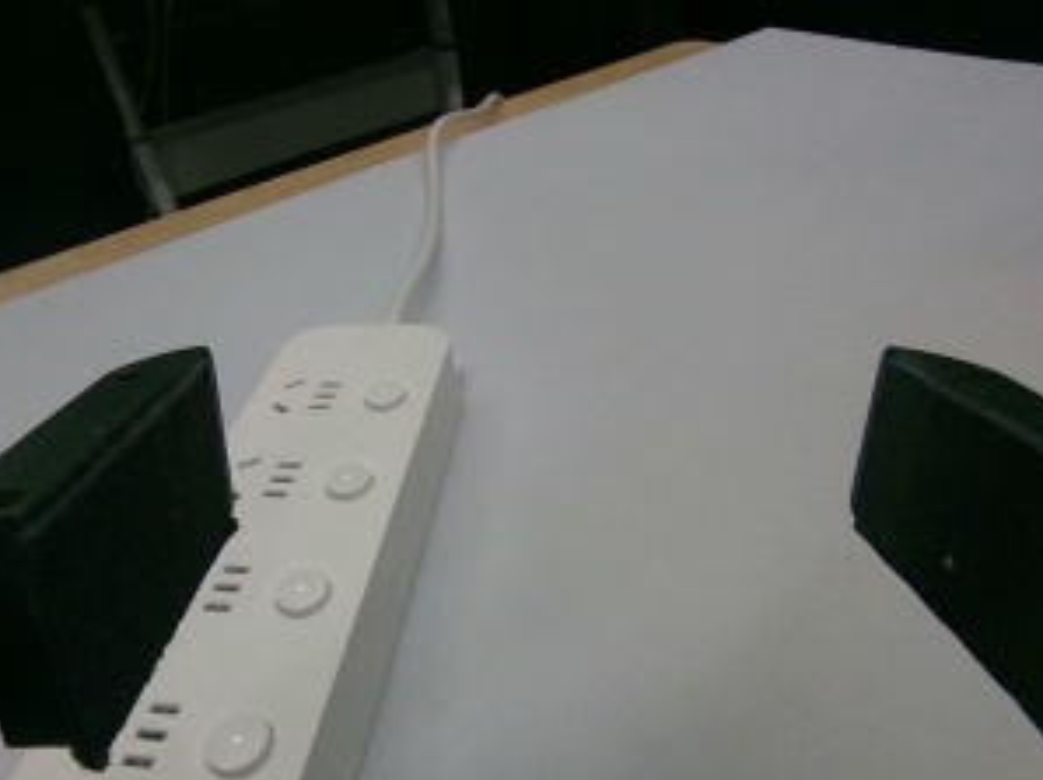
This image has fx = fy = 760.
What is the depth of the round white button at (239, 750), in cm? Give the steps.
Physical span ~ 1.4 cm
Edges: (239, 715), (239, 778)
Span in pixels = 778 - 715 = 63 px
Depth = focal length * physical span / span in pixels = 760 * 1.4 / 63 = 16.9 cm
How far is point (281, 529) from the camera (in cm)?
22.4
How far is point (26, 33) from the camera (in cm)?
172.3
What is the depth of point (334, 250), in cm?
44.5
